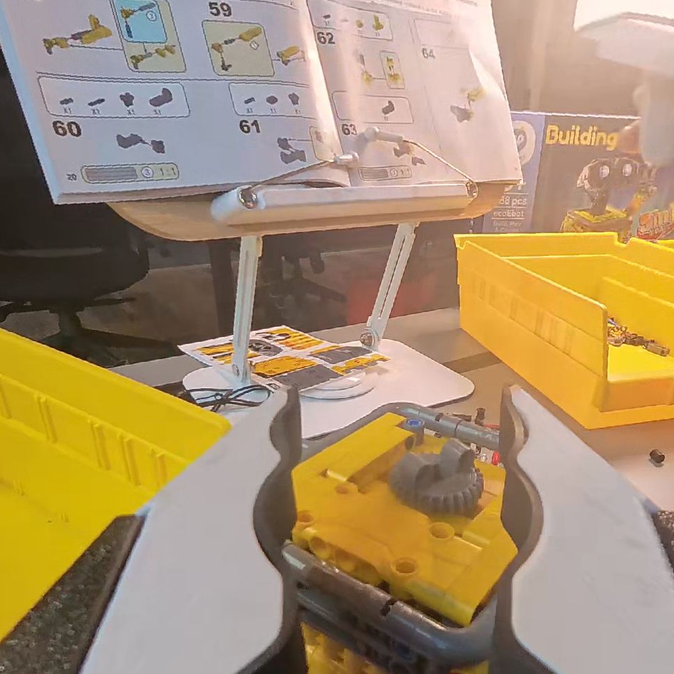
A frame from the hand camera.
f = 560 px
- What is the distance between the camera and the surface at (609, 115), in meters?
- ~0.695 m.
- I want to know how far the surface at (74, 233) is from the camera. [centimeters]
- ~220.1 cm.
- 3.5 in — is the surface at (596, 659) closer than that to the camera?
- Yes.
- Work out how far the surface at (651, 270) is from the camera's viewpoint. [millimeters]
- ~599 mm.
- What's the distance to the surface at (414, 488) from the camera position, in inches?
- ~6.0 in.
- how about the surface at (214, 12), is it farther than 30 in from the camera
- No.
